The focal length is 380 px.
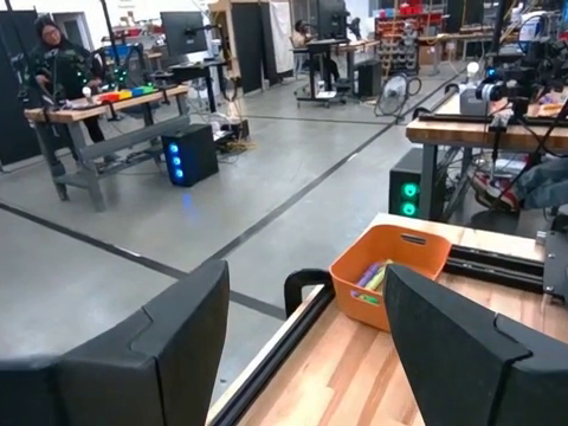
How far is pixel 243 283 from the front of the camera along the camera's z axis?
2.240 m

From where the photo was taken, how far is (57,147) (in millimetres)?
3743

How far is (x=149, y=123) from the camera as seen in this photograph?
3902 millimetres

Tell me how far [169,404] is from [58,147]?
14.271 ft

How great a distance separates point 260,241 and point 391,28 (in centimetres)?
444.3

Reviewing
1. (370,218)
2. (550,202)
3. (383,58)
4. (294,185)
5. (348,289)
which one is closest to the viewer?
(348,289)

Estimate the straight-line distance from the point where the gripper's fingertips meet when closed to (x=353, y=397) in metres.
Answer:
0.450

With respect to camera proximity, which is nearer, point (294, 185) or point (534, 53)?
point (534, 53)

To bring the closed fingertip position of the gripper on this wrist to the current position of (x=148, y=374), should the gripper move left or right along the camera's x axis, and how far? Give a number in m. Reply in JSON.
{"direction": "left", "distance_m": 0.028}

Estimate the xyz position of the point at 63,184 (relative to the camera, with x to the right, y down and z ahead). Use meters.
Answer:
(-2.177, -0.286, 3.731)

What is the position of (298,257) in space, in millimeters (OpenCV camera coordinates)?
(93, 282, 2442)

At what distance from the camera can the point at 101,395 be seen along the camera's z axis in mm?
41

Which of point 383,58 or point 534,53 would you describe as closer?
point 534,53

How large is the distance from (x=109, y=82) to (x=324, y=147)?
7.836 ft

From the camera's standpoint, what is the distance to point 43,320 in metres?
2.081

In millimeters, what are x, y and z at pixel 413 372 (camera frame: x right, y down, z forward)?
(30, 37, 90)

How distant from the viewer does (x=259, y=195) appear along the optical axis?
342.2cm

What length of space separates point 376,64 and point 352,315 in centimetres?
581.9

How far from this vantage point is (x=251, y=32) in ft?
19.340

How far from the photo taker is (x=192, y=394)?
0.240ft

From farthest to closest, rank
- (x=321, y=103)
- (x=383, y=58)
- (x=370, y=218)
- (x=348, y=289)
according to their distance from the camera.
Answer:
(x=321, y=103)
(x=383, y=58)
(x=370, y=218)
(x=348, y=289)

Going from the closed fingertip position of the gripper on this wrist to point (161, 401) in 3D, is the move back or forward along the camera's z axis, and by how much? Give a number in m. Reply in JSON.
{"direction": "back", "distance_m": 0.052}

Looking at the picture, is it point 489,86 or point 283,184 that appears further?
point 283,184

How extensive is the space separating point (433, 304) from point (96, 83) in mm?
3968

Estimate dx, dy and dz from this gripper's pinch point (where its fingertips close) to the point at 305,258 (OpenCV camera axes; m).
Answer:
(0.128, 0.267, 2.309)

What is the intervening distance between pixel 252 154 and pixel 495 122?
3.154m

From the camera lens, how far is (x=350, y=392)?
50.0 centimetres
